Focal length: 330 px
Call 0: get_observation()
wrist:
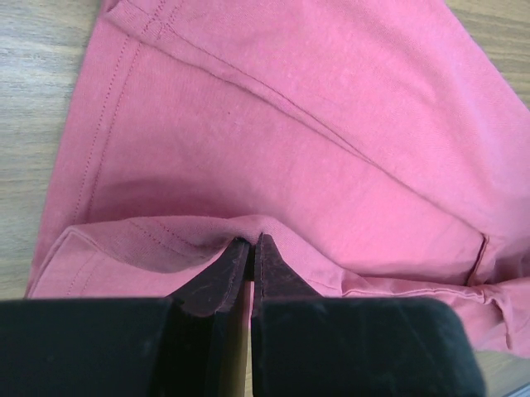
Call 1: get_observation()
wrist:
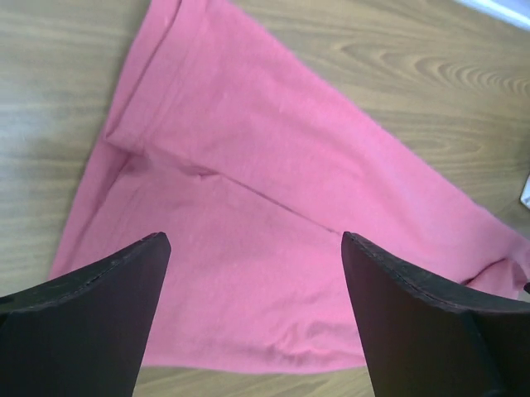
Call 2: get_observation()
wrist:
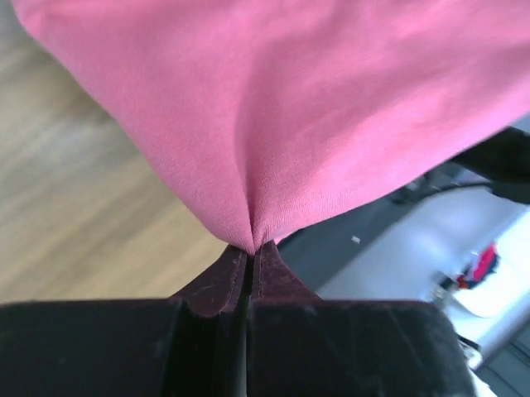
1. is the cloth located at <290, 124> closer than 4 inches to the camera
nope
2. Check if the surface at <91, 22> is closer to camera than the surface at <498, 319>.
yep
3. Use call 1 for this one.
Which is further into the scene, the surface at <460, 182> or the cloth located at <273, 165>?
the surface at <460, 182>
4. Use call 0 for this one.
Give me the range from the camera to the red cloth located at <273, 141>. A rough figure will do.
about 8 inches
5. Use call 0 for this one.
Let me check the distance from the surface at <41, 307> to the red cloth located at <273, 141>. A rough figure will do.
about 7 inches
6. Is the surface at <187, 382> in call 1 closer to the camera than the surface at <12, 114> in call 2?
nope
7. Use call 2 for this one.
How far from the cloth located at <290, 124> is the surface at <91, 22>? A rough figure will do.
about 4 inches
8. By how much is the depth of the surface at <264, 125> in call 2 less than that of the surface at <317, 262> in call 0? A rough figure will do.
4 inches
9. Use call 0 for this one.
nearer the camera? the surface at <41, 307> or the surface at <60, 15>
the surface at <41, 307>
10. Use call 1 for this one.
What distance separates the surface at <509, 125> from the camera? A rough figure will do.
about 16 inches
